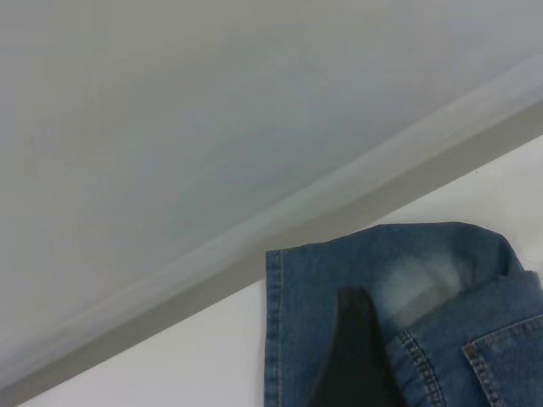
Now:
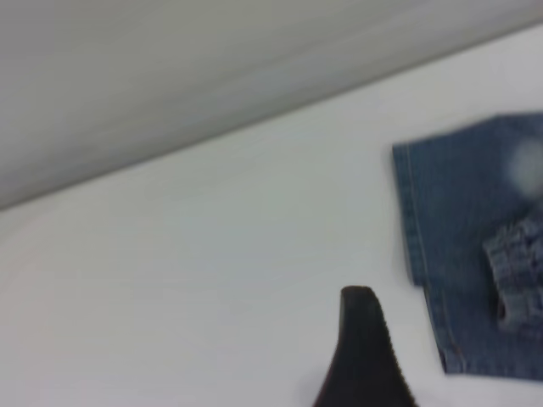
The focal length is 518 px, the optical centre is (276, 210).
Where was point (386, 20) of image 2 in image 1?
[408, 133]
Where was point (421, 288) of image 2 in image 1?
out of view
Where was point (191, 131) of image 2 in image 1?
[190, 281]
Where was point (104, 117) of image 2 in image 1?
[84, 299]
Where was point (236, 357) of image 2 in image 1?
out of view
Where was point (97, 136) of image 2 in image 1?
[78, 317]
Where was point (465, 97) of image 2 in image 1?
[515, 211]
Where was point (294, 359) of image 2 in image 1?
out of view
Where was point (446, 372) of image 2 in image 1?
out of view
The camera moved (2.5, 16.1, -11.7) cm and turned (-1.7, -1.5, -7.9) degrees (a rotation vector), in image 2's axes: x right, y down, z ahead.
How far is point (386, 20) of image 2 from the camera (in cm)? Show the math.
Match in image 1: (408, 133)
Lens distortion: small
With the camera's turn undone = (408, 133) rotated by (1.7, 1.5, 7.9) degrees = (434, 137)
Disparity in y = 137 - 20 = 117 px
Pixels from centre = 137 - 210 = -73 px
Depth = (focal length * move down - pixels from centre * move ahead) / disparity = (518 * 16.1 - (-73) * (-11.7)) / 117 = (8339.8 - 854.1) / 117 = 7485.7 / 117 = 64.0 cm
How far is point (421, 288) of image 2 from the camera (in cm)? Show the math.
Match in image 1: out of view, so can't triangulate
Estimated depth ~ 57.8 cm
